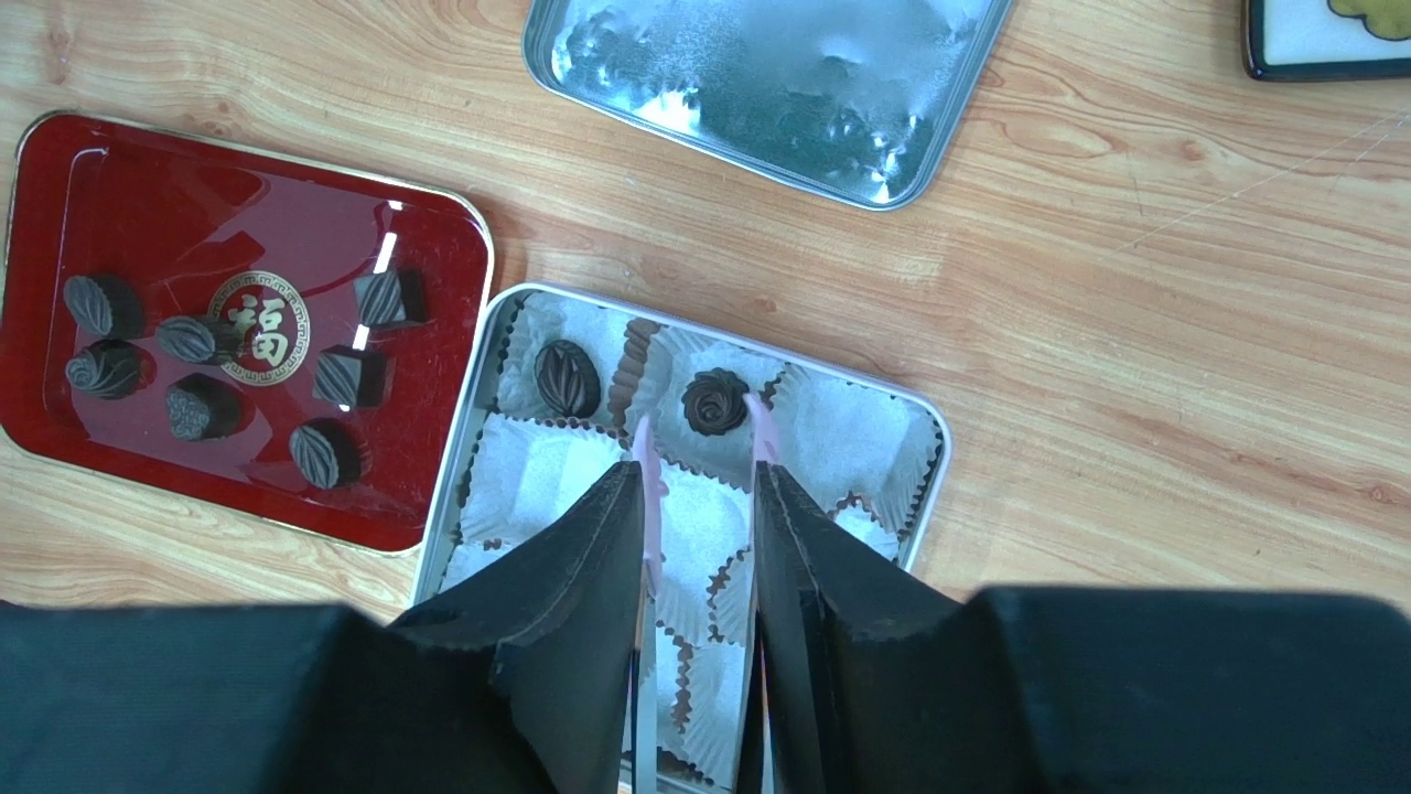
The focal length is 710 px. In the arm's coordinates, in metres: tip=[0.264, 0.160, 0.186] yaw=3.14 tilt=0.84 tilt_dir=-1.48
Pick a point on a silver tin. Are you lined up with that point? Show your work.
Silver tin: at (810, 89)
Where the gripper would land, going straight down: (738, 418)
Error right in the picture: about 0.031 m
Error up in the picture: about 0.139 m
Picture right, in the arm's axes = (cos(yaw), sin(yaw)) = (cos(3.14), sin(3.14)) = (-1.000, 0.002)
Picture up, in the arm's axes = (-sin(yaw), cos(yaw)) = (-0.002, -1.000)
Move = error right * picture right + error up * picture up = 0.031 * (-1.000, 0.002) + 0.139 * (-0.002, -1.000) = (-0.031, -0.139) m
Goal = tip + move = (0.264, 0.160) + (-0.031, -0.139) = (0.233, 0.021) m
Distance to move = sqrt((-0.031)^2 + (-0.139)^2) = 0.142 m
Lined up (within 0.02 m)? 0.142 >= 0.02, so no
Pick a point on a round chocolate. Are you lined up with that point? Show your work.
Round chocolate: at (105, 367)
Where the gripper would land, going straight down: (738, 418)
Error right in the picture: about -0.303 m
Error up in the picture: about 0.025 m
Picture right, in the arm's axes = (cos(yaw), sin(yaw)) = (cos(3.14), sin(3.14)) = (-1.000, 0.002)
Picture up, in the arm's axes = (-sin(yaw), cos(yaw)) = (-0.002, -1.000)
Move = error right * picture right + error up * picture up = -0.303 * (-1.000, 0.002) + 0.025 * (-0.002, -1.000) = (0.303, -0.026) m
Goal = tip + move = (0.264, 0.160) + (0.303, -0.026) = (0.567, 0.134) m
Distance to move = sqrt(0.303^2 + (-0.026)^2) = 0.304 m
Lined up (within 0.02 m)? 0.304 >= 0.02, so no
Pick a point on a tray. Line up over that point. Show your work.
Tray: at (233, 227)
Where the gripper would land, going straight down: (738, 418)
Error right in the picture: about -0.243 m
Error up in the picture: about 0.091 m
Picture right, in the arm's axes = (cos(yaw), sin(yaw)) = (cos(3.14), sin(3.14)) = (-1.000, 0.002)
Picture up, in the arm's axes = (-sin(yaw), cos(yaw)) = (-0.002, -1.000)
Move = error right * picture right + error up * picture up = -0.243 * (-1.000, 0.002) + 0.091 * (-0.002, -1.000) = (0.243, -0.091) m
Goal = tip + move = (0.264, 0.160) + (0.243, -0.091) = (0.507, 0.069) m
Distance to move = sqrt(0.243^2 + (-0.091)^2) = 0.259 m
Lined up before moving (within 0.02 m)? 0.259 >= 0.02, so no
